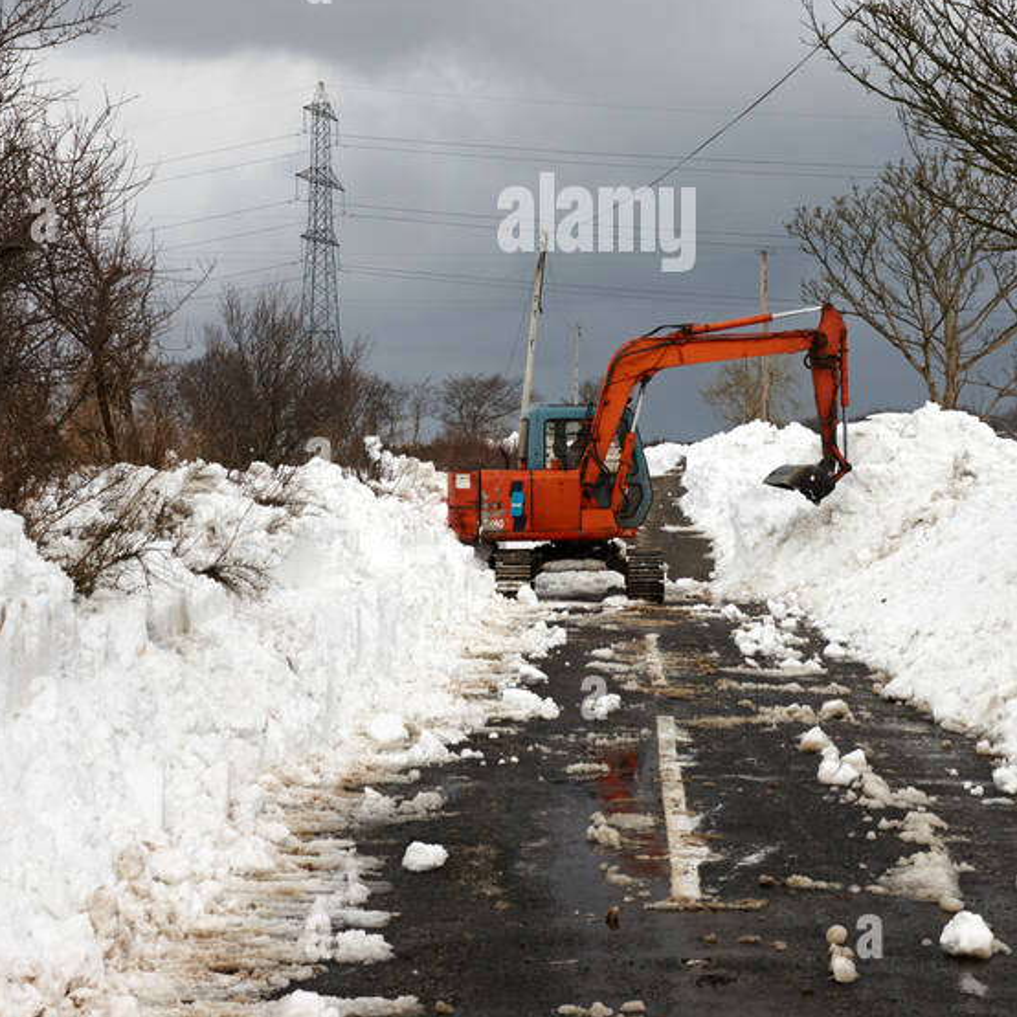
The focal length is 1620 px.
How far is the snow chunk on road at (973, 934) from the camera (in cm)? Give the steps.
Edges: (938, 943), (1004, 943)
Actual size ≈ 26.4 cm
Size in the image = 1004 − 938 = 66 px
Distance from the camera = focal length × actual size / size in the image = 1620 × 26.4 / 66 = 648.0 cm
